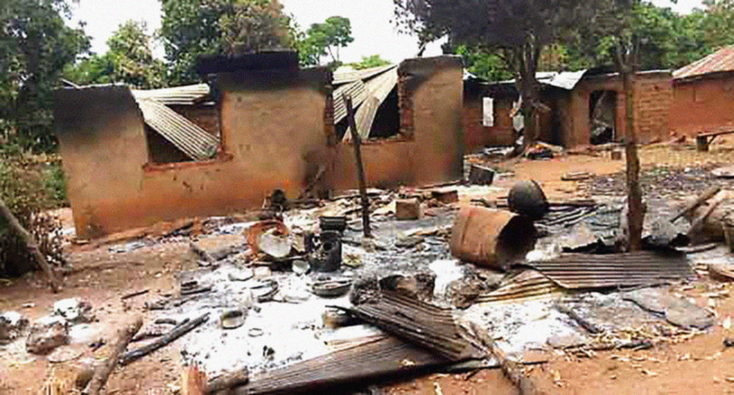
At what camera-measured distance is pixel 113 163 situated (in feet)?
34.8

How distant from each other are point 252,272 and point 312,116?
542 cm

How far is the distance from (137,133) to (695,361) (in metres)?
9.00

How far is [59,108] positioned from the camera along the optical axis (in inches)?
404

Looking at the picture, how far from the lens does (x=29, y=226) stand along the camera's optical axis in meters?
7.59

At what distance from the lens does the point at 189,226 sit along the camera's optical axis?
34.5 ft

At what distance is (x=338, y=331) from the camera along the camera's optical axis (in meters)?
5.06

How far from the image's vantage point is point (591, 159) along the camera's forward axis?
53.3 feet

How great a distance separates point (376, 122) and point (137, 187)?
6.68 meters

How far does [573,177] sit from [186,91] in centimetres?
913

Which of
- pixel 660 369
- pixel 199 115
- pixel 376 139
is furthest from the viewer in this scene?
pixel 199 115

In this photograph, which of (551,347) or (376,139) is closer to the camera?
(551,347)

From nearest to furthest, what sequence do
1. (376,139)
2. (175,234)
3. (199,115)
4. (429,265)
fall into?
(429,265) → (175,234) → (376,139) → (199,115)

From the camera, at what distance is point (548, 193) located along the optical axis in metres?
11.3

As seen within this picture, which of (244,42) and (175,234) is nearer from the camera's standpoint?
(175,234)

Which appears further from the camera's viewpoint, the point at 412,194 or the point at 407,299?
the point at 412,194

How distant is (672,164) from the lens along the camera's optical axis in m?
14.0

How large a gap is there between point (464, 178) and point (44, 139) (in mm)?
10296

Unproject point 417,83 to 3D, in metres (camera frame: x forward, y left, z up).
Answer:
(12.55, -0.98, 2.20)

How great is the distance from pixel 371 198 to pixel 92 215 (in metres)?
4.63

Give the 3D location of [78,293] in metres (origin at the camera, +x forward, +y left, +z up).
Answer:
(6.89, 3.06, -1.02)

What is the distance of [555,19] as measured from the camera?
1605 centimetres

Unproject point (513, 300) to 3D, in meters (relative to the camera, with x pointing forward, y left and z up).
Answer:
(5.59, -1.26, -0.89)
